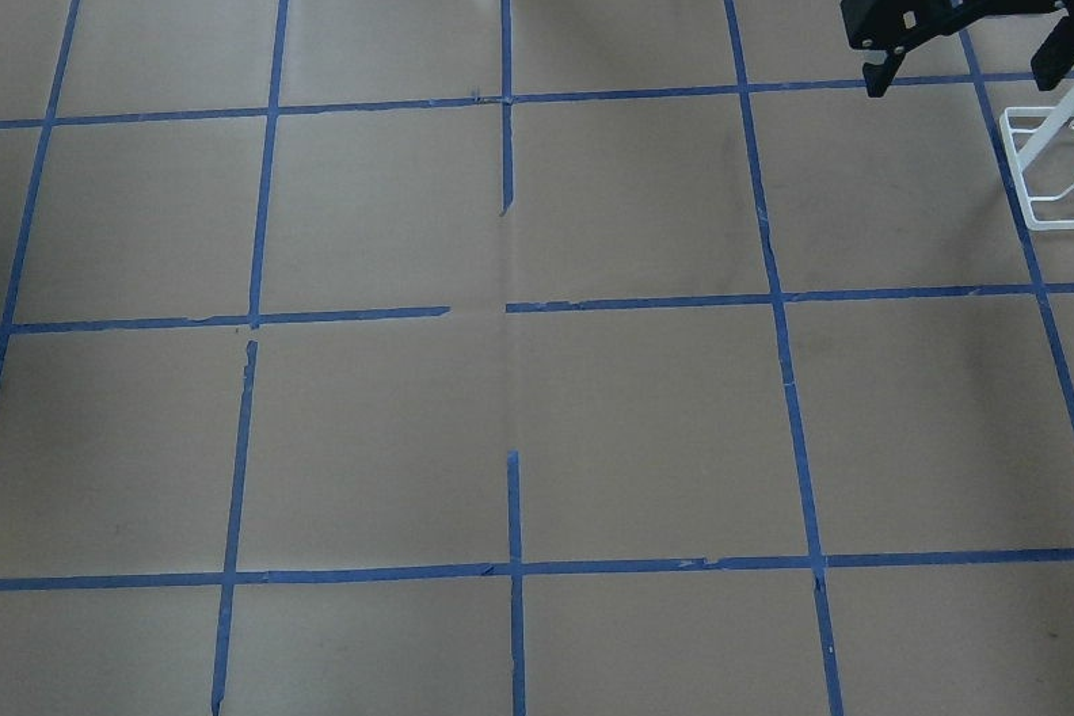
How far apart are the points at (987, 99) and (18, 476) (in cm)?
98.9
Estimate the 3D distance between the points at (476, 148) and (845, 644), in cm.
56.1
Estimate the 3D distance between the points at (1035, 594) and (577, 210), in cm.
50.7
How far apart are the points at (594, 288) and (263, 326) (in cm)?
31.4
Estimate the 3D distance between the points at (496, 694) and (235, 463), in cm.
30.0
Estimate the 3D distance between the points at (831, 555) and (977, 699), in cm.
14.4
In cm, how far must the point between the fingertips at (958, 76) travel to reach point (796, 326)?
37.3
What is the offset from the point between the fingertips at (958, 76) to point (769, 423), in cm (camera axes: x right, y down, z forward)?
-1.2, 22.2, 30.7
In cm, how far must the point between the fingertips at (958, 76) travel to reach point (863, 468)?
39.1
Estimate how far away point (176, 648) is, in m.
0.773
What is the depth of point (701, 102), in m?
0.964
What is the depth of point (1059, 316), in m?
0.850
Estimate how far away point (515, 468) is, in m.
0.821
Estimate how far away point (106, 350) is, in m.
0.893
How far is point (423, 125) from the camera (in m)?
0.980
